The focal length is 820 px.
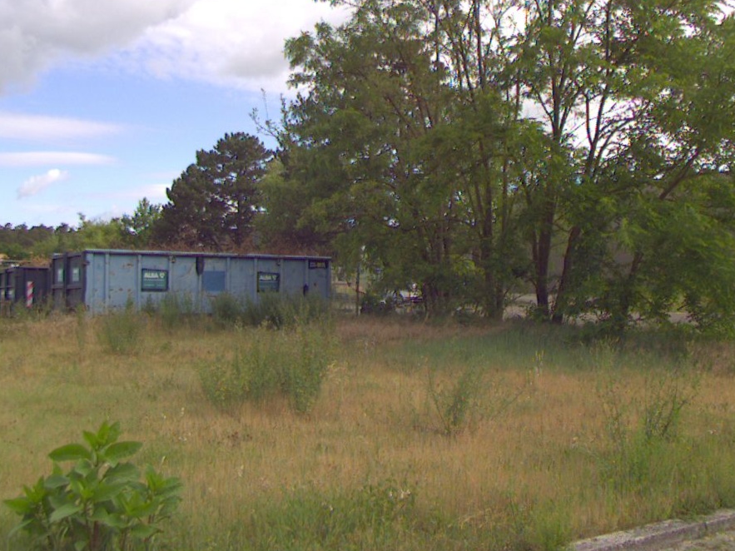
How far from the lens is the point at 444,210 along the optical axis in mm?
17999

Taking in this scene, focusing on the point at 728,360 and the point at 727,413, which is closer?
the point at 727,413

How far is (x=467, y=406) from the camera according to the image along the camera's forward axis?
28.1 ft

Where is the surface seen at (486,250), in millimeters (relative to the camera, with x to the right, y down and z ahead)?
(2264, -473, 15907)

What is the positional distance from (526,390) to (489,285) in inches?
256

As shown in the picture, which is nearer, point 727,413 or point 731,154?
point 727,413

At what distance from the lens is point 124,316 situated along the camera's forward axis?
13865 mm

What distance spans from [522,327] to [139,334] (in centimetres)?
705

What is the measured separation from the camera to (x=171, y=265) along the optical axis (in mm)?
18786

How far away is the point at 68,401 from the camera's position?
9.20 m

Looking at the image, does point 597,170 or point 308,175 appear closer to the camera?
point 597,170

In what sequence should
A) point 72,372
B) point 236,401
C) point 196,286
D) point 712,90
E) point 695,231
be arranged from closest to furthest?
point 236,401
point 72,372
point 712,90
point 695,231
point 196,286

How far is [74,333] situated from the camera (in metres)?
14.9

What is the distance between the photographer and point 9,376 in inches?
427

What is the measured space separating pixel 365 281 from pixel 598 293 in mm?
5626

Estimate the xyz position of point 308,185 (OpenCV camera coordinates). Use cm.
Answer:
(-130, -187, 1766)

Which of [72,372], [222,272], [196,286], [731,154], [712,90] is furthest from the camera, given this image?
[222,272]

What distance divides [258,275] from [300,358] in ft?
34.2

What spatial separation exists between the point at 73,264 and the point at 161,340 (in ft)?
17.0

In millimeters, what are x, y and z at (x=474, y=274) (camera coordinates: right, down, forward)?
(2214, -21, 17338)

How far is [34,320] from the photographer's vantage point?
1504 cm

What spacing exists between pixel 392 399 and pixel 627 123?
25.1ft

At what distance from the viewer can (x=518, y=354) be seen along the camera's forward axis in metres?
12.4
